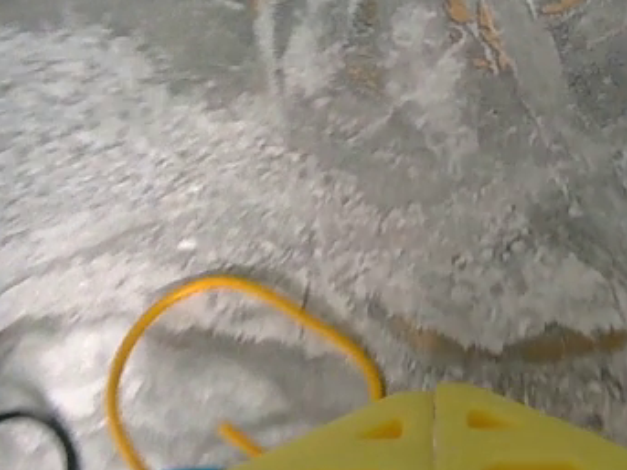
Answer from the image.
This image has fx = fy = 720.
Operator: For point column 116, row 273 and point column 549, row 229, whose distance to the camera is larger?
Robot: point column 116, row 273
Operator: Is it point column 355, row 238 or point column 158, row 381 that's farther from the camera?
Robot: point column 158, row 381
Operator: Say the depth of point column 439, row 370. Answer in cm.
Robot: 10.5 centimeters
Operator: Judging from the image, how far is point column 355, row 238 from point column 158, row 381? Answer in cm.
Robot: 4.5 centimeters
Operator: Tell me the distance between the camera and point column 121, row 220. Answer in cm.
Robot: 12.7 centimeters
Operator: Point column 99, row 245 to point column 116, row 273, how far? Answer in cm.
Robot: 0.6 centimeters
Operator: Camera distance of point column 99, row 245? Answer in cm.
Robot: 13.0 centimeters
